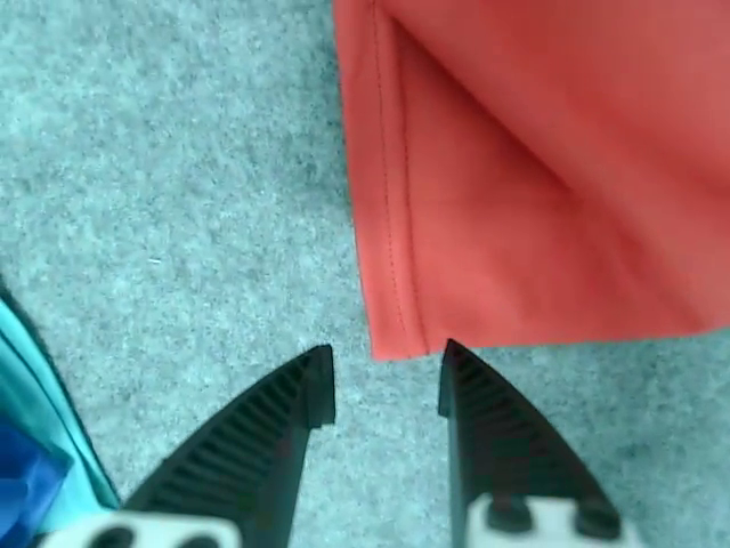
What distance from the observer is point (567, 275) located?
0.166 metres

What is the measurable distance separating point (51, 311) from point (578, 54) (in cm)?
18.5

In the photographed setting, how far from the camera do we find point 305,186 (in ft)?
0.519

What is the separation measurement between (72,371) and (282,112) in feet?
0.382

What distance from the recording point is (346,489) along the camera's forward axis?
199 mm

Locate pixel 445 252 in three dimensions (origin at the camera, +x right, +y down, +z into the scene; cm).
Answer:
(2.6, -0.7, 16.3)

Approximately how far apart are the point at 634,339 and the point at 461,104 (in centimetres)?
9.8

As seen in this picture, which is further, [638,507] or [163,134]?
[638,507]

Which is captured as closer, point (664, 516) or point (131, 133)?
point (131, 133)

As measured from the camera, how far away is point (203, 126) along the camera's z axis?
154mm

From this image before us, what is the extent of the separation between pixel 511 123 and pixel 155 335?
0.442ft

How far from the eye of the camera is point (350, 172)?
6.08 inches

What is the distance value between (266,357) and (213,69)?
0.095 metres

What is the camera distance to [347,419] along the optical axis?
18.9 cm

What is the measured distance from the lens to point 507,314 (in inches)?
6.64

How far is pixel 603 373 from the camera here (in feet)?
0.588

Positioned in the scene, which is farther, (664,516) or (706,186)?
(664,516)

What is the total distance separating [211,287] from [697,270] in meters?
0.156

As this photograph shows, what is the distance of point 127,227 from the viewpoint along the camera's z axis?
16.5cm

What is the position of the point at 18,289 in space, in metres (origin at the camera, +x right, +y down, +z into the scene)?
(-0.116, 0.005, 0.174)

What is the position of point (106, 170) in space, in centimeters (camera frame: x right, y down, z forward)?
(-8.0, -3.2, 16.0)
